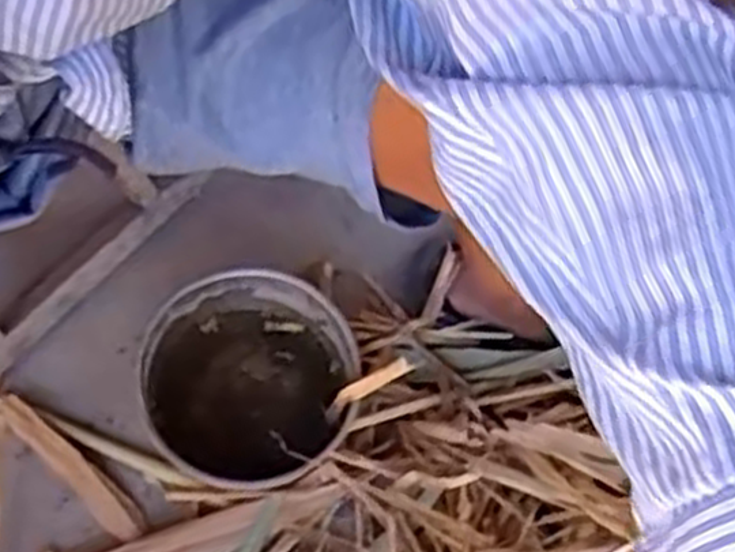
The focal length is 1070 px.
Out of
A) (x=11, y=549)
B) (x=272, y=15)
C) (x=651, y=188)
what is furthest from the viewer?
(x=11, y=549)

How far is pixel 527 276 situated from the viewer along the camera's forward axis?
1.204 feet

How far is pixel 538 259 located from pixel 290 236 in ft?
1.83

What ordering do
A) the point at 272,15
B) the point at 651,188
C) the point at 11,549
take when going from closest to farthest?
the point at 651,188 < the point at 272,15 < the point at 11,549

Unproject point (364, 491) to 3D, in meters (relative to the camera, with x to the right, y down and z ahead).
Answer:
(-0.002, 0.155, 0.773)

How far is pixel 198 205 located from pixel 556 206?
1.966 ft

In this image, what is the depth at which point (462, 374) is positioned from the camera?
826 millimetres

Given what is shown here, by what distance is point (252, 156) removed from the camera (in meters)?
0.55

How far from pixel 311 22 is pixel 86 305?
477 mm

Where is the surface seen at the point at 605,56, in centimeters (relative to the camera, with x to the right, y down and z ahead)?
(7.5, -6.9, 33.9)

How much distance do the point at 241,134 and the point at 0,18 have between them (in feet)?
0.58

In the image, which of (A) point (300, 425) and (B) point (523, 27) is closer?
(B) point (523, 27)

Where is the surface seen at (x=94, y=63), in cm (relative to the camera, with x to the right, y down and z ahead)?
(-11.9, -9.3, 46.6)

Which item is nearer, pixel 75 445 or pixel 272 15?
pixel 272 15

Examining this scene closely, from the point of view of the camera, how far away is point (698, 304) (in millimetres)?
327

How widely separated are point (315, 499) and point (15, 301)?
0.28m

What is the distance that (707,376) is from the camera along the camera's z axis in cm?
32.1

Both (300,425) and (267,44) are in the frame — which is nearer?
(267,44)

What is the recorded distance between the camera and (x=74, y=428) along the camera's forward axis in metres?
0.81

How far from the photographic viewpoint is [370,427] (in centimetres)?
83.2

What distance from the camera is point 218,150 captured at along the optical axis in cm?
55.6

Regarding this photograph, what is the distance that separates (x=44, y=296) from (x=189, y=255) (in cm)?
12.8

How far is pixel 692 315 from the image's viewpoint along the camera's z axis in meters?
0.33
